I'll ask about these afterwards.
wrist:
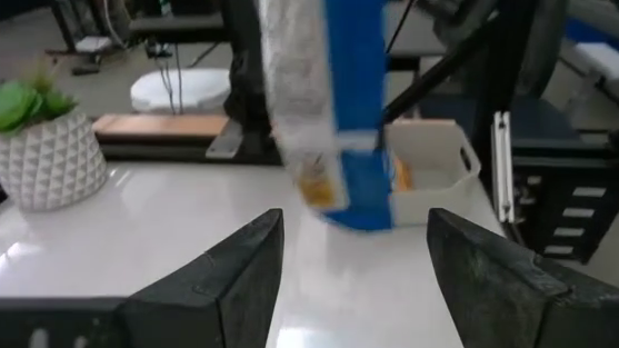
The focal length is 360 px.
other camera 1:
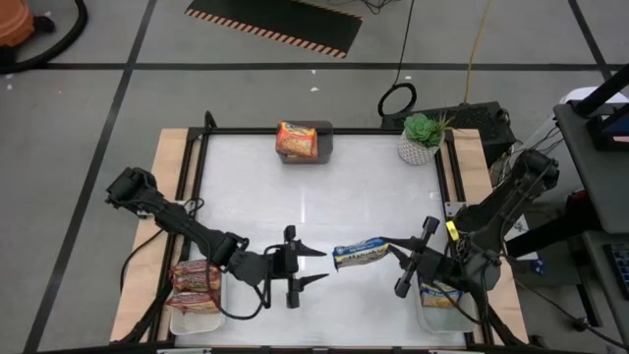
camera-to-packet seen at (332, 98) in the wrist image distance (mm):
117
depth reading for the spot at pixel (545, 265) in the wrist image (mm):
67
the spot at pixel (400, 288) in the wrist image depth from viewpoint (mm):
386
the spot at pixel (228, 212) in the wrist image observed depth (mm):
510
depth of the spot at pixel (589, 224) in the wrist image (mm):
569
